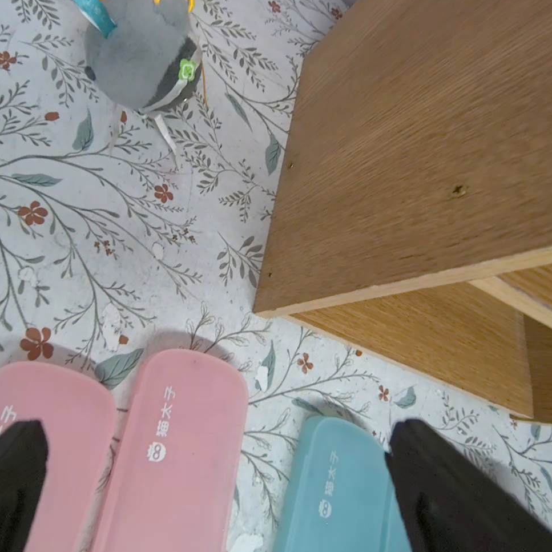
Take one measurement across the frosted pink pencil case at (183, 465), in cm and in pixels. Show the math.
Real span ~ 7.3 cm
Opposite edges: (116, 456), (236, 473)
Apparent span = sqrt((236 - 116)**2 + (473 - 456)**2) = 121 px
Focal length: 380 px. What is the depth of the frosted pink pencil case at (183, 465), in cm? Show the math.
Distance from the camera = focal length * real span / apparent span = 380 * 7.3 / 121 = 22.9 cm
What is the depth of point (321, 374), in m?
0.301
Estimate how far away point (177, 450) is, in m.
0.223
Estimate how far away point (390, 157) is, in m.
0.215
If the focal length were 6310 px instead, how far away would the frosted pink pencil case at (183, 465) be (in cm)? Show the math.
Distance from the camera = focal length * real span / apparent span = 6310 * 7.3 / 121 = 380.7 cm
